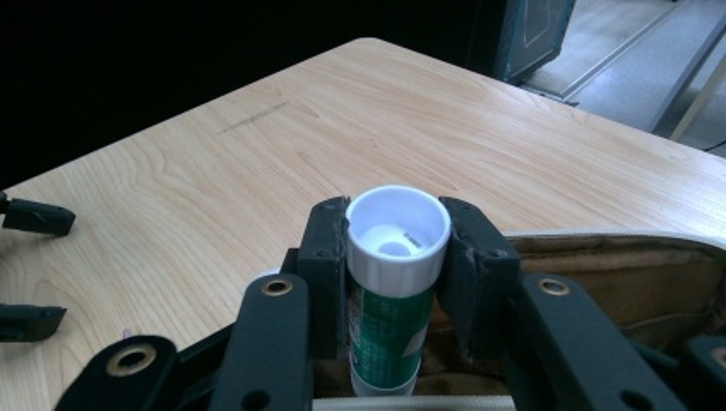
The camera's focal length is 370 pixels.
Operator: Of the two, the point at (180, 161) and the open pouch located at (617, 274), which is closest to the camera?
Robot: The open pouch located at (617, 274)
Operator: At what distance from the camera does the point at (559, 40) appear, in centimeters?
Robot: 169.6cm
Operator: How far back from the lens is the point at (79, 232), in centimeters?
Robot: 30.2cm
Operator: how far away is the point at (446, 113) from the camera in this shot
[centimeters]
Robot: 39.4cm
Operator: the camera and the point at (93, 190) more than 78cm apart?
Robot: No
